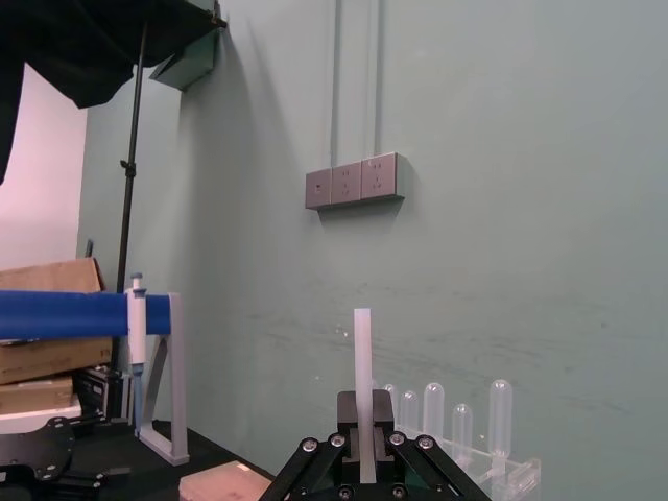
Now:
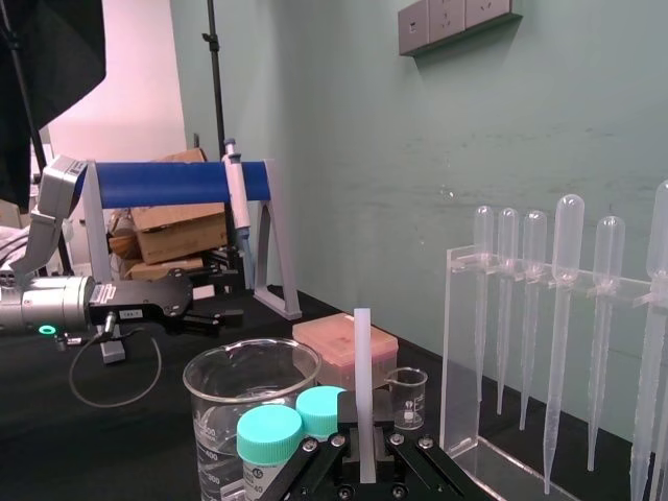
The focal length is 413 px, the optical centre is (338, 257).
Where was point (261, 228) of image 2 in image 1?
[155, 361]
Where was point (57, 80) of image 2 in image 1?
out of view
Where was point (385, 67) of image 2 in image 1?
[292, 215]
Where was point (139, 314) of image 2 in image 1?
[2, 478]
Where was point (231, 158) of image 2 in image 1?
[135, 292]
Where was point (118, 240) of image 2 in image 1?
out of view
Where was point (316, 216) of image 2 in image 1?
[213, 342]
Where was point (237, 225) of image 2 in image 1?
[131, 361]
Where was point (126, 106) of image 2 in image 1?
[14, 205]
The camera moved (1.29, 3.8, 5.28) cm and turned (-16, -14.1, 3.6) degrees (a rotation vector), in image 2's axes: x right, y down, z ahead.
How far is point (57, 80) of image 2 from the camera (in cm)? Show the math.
Same point in image 1: out of view, so can't triangulate
Depth ~ 111.0 cm
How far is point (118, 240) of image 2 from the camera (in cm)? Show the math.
Same point in image 1: out of view, so can't triangulate
Depth ~ 210.1 cm
